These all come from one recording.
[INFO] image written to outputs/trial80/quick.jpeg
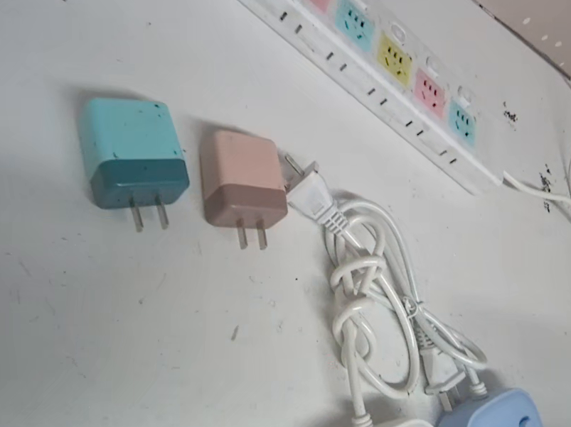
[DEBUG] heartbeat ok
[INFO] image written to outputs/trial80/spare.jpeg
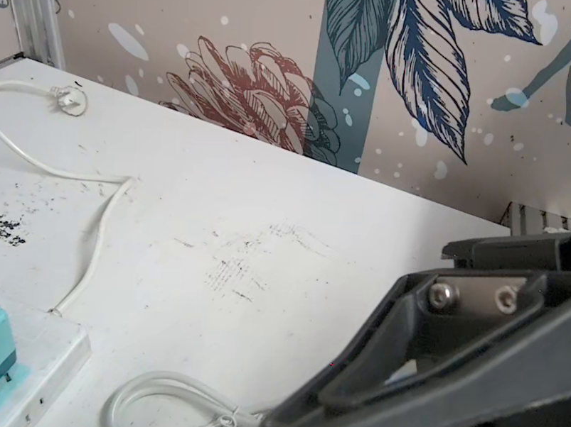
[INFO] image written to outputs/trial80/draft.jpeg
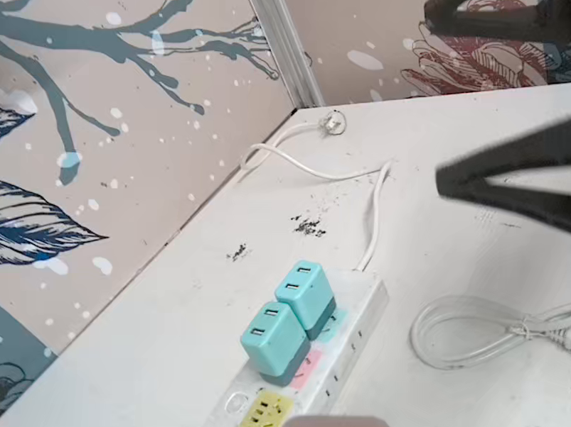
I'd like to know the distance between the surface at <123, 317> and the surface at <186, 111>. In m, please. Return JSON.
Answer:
{"value_m": 0.313}
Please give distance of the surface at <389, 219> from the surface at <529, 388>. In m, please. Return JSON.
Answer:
{"value_m": 0.241}
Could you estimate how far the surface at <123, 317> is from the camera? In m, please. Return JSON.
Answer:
{"value_m": 0.591}
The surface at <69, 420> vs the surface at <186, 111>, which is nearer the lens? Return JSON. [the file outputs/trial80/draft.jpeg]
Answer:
{"value": "surface at <69, 420>"}
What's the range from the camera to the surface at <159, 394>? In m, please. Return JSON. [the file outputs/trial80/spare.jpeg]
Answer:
{"value_m": 0.362}
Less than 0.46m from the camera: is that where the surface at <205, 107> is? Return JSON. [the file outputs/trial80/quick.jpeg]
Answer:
{"value": true}
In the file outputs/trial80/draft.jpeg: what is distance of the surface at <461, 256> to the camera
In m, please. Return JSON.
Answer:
{"value_m": 0.422}
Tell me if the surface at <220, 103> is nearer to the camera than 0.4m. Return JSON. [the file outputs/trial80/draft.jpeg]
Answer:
{"value": false}
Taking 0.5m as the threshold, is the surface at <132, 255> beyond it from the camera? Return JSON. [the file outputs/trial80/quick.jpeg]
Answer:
{"value": false}
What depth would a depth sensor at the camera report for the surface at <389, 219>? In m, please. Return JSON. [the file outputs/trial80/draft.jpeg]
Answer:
{"value_m": 0.513}
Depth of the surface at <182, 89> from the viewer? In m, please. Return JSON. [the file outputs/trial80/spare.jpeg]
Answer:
{"value_m": 0.743}
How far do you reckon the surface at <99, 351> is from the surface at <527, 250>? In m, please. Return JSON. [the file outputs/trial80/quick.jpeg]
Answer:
{"value_m": 0.410}
